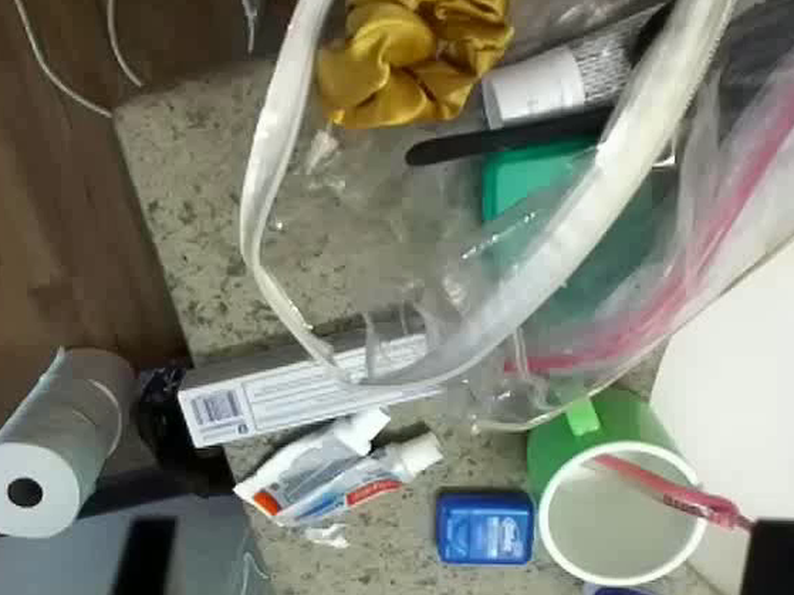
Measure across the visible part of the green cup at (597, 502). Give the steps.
Physical size ≈ 7.3 cm
Opposite edges: (540, 535), (680, 456)
Size in the image = √((680 − 540)² + (535 − 456)²) = 161 px
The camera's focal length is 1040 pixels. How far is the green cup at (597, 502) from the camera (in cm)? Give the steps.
Distance from the camera = focal length × physical size ÷ size in the image = 1040 × 7.3 ÷ 161 = 47.2 cm
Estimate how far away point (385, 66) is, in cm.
41.3
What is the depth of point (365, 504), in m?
0.599
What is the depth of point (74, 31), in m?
1.290
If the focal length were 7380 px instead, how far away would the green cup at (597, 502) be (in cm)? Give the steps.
Distance from the camera = focal length × physical size ÷ size in the image = 7380 × 7.3 ÷ 161 = 334.6 cm
